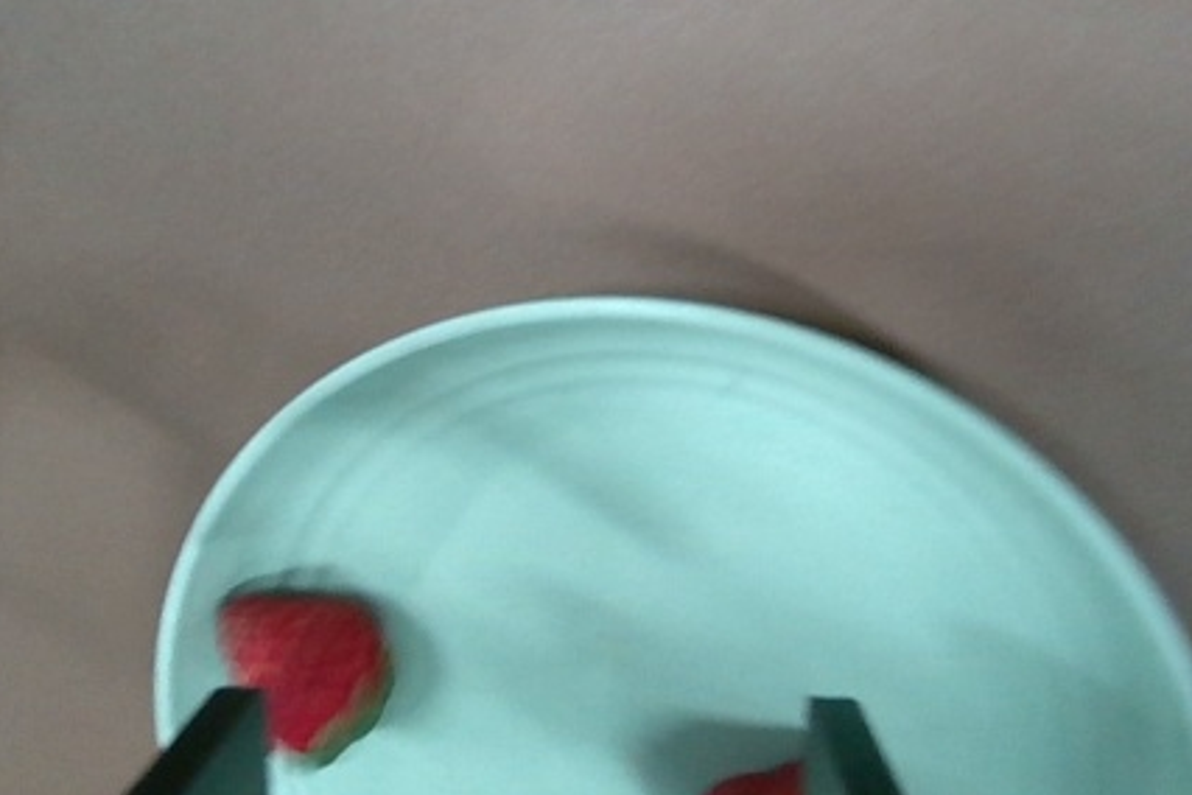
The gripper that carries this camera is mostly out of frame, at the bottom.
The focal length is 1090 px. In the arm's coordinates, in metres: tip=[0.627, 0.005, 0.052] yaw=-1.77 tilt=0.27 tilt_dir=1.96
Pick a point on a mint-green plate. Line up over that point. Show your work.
Mint-green plate: at (642, 524)
Where the gripper would land: (614, 611)
Offset right in the picture ≈ 0.005 m
Offset up in the picture ≈ 0.018 m
Picture right, in the arm's axes = (cos(yaw), sin(yaw)) = (cos(-1.77), sin(-1.77)) = (-0.198, -0.980)
Picture up, in the arm's axes = (-sin(yaw), cos(yaw)) = (0.980, -0.198)
Move = offset right · picture right + offset up · picture up = 0.005 · (-0.198, -0.980) + 0.018 · (0.980, -0.198) = (0.017, -0.008) m
Target = tip + move = (0.627, 0.005) + (0.017, -0.008) = (0.644, -0.003) m
Length of the move = √(0.017² + (-0.008)²) = 0.019 m
Lined up before moving (within 0.02 m)? 0.019 < 0.02, so yes
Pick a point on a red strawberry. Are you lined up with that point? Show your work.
Red strawberry: at (311, 650)
Where the gripper would land: (614, 611)
Offset right in the picture ≈ -0.056 m
Offset up in the picture ≈ -0.004 m
Picture right, in the arm's axes = (cos(yaw), sin(yaw)) = (cos(-1.77), sin(-1.77)) = (-0.198, -0.980)
Picture up, in the arm's axes = (-sin(yaw), cos(yaw)) = (0.980, -0.198)
Move = offset right · picture right + offset up · picture up = -0.056 · (-0.198, -0.980) + (-0.004) · (0.980, -0.198) = (0.007, 0.056) m
Target = tip + move = (0.627, 0.005) + (0.007, 0.056) = (0.634, 0.061) m
Length of the move = √(0.007² + 0.056²) = 0.056 m
Lined up (within 0.02 m)? 0.056 ≥ 0.02, so no
